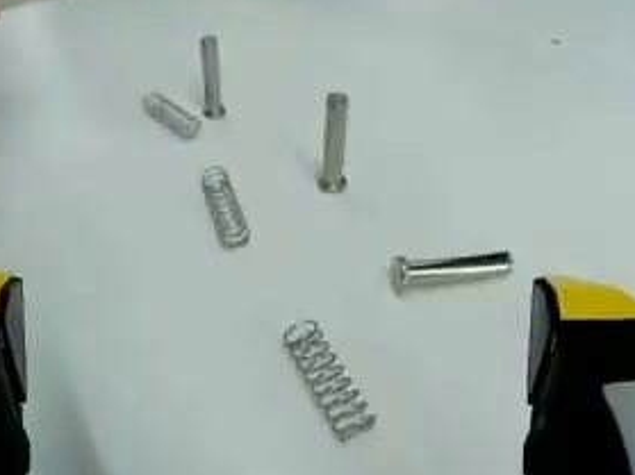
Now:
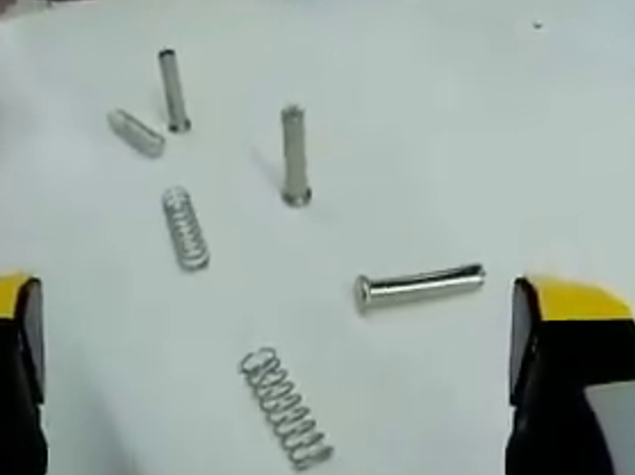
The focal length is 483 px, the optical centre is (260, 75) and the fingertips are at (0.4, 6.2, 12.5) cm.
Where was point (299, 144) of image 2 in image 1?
[340, 130]
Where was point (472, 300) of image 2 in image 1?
[502, 286]
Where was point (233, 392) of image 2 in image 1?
[275, 363]
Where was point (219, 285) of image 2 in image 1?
[258, 263]
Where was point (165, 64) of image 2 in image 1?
[205, 51]
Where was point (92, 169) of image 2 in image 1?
[126, 148]
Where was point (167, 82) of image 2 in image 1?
[206, 68]
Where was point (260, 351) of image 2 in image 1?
[303, 323]
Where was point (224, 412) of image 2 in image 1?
[265, 383]
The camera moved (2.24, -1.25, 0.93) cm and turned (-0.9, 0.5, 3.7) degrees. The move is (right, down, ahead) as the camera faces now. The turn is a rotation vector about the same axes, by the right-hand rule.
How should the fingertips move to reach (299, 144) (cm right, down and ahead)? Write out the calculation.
In image 1: (340, 130)
Lens distortion: small
Without the rotation = (340, 130) rotated by (0.9, -0.5, -3.7) degrees = (339, 117)
Disparity in x = 339 − 299 = 40 px
Pixels from centre = 339 − 260 = 79 px
Depth = (focal length × move right − pixels from centre × move ahead) ÷ disparity = (483 × 2.24 − 79 × 0.93) ÷ 40 = (1081.92 − 73.47) ÷ 40 = 1008.45 ÷ 40 = 25.2 cm
Right of the camera = (x − centre x) × depth ÷ focal length = (299 − 260) × 25.2 ÷ 483 = 2.0 cm
Down from the camera = (y − centre y) × depth ÷ focal length = (144 − 75) × 25.2 ÷ 483 = 3.6 cm
Offset = (right, down, depth) − fingertips = (2.0, 3.6, 25.2) − (0.4, 6.2, 12.5) = (1.6, -2.6, 12.7) cm
Between the fingers? no
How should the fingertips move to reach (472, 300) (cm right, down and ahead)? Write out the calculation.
In image 1: (502, 286)
Lens distortion: large, but it mostly cancels out here
Without the rotation = (502, 286) rotated by (0.9, -0.5, -3.7) degrees = (508, 260)
Disparity in y = 260 − 300 = -40 px
Pixels from centre = 260 − 75 = 185 px
Depth = (focal length × move down − pixels from centre × move ahead) ÷ disparity = (483 × (-1.25) − 185 × 0.93) ÷ (-40) = (-603.75 − 172.05) ÷ (-40) = -775.8 ÷ (-40) = 19.4 cm
Right of the camera ≈ 10.0 cm
Down from the camera ≈ 10.6 cm
Offset = (right, down, depth) − fingertips = (10.0, 10.6, 19.4) − (0.4, 6.2, 12.5) = (9.6, 4.4, 6.9) cm
Between the fingers? no
